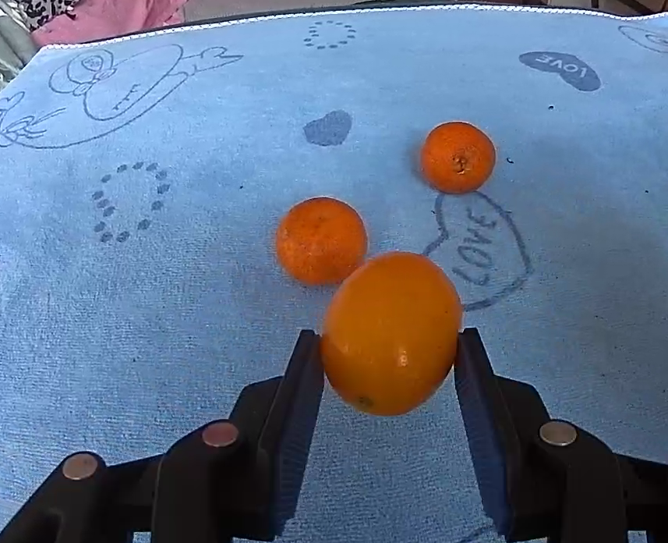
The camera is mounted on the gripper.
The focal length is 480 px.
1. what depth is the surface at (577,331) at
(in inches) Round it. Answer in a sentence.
Along the camera's viewing axis, the surface at (577,331) is 8 in out.
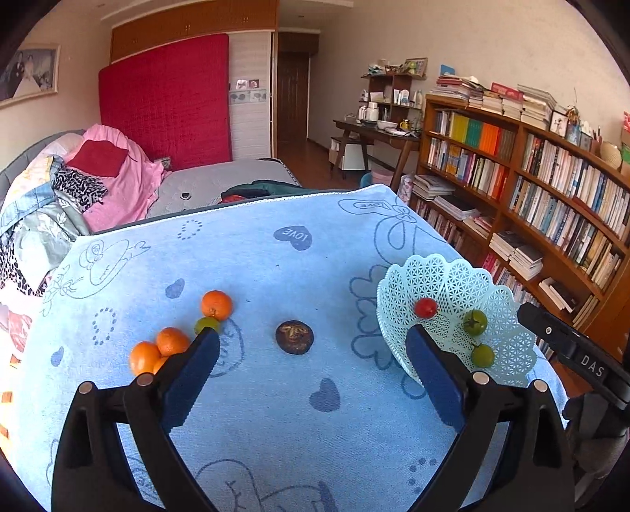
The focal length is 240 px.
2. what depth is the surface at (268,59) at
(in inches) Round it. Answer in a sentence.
Along the camera's viewing axis, the surface at (268,59) is 94 in out.
